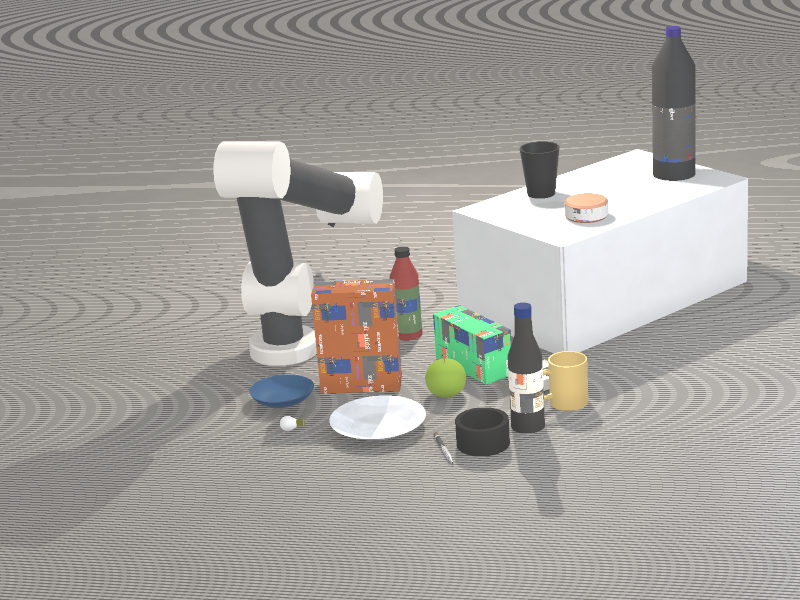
dist the bottle at 407,295 to the spot at 670,272: 0.53 m.
est. distance the bulb at 291,423 to the spot at 376,110: 2.11 m.
the mug at 567,380 z-depth: 2.88 m.
range to the bulb at 291,423: 2.90 m.
farther item, the spot at 376,110 vs the bottle at 407,295: The spot at 376,110.
d(the mug at 567,380, the spot at 630,283): 0.38 m.
